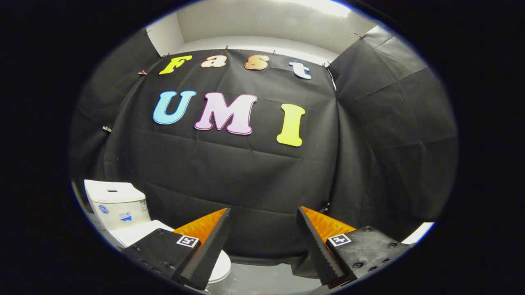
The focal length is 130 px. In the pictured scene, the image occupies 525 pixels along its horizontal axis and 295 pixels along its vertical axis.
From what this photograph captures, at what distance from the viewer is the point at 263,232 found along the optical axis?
619 millimetres

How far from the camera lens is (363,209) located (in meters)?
0.487

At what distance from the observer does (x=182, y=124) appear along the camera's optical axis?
70.7 centimetres

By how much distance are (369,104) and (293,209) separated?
0.794 metres

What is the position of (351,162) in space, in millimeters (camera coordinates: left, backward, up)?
(-470, -639, -64)

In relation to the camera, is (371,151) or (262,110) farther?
(262,110)

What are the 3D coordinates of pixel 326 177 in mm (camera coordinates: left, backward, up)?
(-348, -728, -170)

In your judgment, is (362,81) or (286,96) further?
(286,96)

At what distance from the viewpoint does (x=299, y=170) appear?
725 millimetres

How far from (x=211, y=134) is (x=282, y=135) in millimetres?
408

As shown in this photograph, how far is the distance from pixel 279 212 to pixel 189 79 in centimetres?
126.4

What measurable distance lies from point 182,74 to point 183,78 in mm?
96

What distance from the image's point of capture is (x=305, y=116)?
0.802 m

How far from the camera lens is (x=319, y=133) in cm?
78.2

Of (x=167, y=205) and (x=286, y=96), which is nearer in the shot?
(x=167, y=205)

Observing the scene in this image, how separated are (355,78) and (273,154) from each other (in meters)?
0.790

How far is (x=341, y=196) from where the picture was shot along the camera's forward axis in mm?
632

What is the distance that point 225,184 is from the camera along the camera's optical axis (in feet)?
2.176

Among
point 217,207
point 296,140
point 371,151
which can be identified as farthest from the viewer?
point 296,140

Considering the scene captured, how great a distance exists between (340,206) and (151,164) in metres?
1.177

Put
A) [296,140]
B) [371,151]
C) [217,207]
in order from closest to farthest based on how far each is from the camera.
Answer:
[371,151], [217,207], [296,140]

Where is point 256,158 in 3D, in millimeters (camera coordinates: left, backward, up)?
(57, -714, -36)

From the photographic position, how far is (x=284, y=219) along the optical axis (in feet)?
2.130
